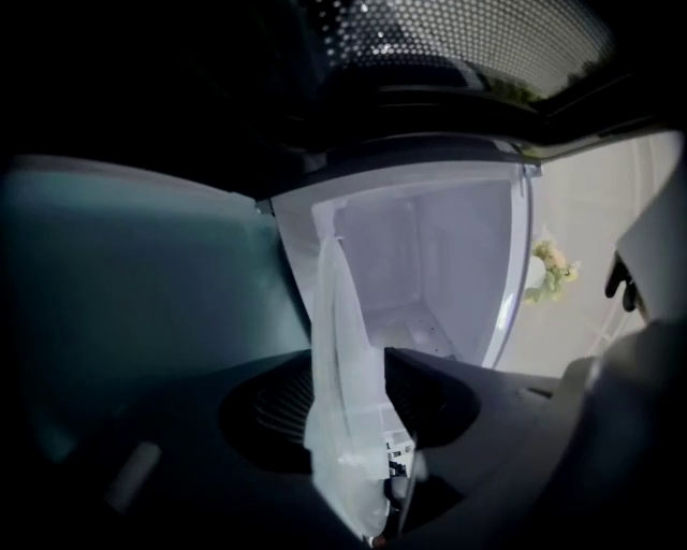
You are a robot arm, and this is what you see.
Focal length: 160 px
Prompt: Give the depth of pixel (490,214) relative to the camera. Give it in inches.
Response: 5.4

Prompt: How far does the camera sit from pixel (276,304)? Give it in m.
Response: 0.126

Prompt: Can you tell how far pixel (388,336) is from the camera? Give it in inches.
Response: 13.2

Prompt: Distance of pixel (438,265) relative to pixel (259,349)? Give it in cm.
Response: 32.7

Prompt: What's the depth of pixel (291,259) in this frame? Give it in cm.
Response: 12.8

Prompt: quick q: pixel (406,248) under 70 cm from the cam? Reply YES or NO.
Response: YES.

